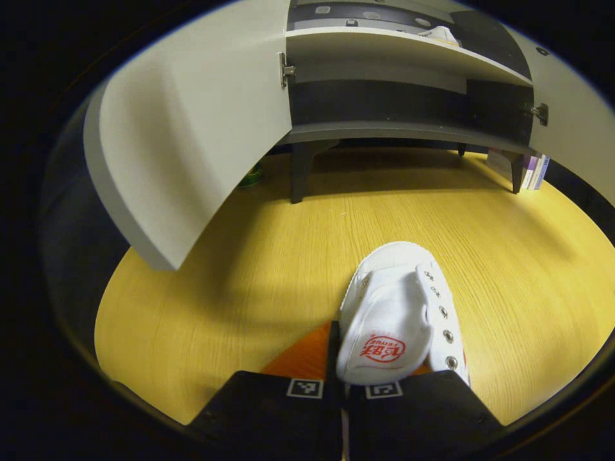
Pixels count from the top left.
[request] Say the depth of the point at column 455, row 289.
[reply] Looks like 16.0 cm.
[request] Estimate depth: the point at column 211, row 201.
[reply] The camera is 9.1 cm from the point at column 211, row 201.
[request] What depth would a depth sensor at the camera report for the point at column 259, row 202?
[reply] The depth is 35.0 cm.
[request] How much distance lies between the point at column 229, row 222 and the point at column 375, row 369, point to point?
[reply] 30.1 cm or so.
[request] Along the viewing direction, how far away is the point at column 475, row 113?
[reply] Close to 31.6 cm.
